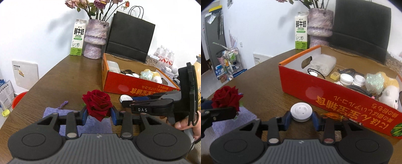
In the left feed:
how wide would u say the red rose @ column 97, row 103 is ~3.6 centimeters
